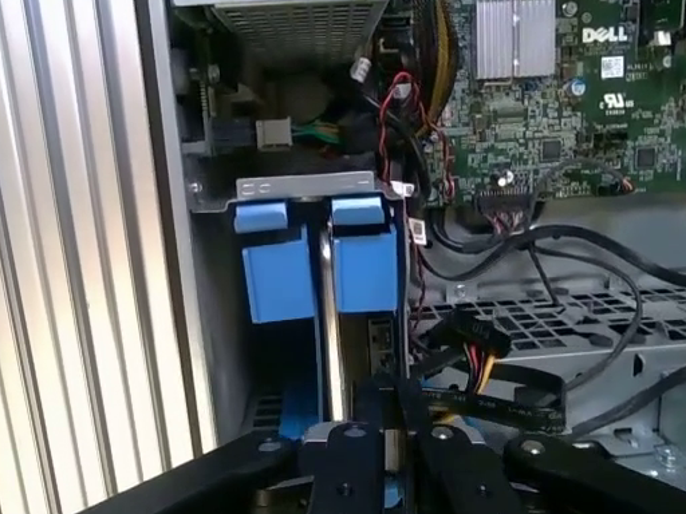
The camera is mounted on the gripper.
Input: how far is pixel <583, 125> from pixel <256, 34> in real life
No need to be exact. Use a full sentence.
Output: The distance from pixel <256, 34> to pixel <583, 125> is 8 in.
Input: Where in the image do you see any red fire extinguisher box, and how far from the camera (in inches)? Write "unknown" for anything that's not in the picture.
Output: unknown
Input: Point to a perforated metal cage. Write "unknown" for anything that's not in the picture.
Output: <562, 316>
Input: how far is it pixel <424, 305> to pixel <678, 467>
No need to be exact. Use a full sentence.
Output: A string stretched from pixel <424, 305> to pixel <678, 467> would measure 6 in.
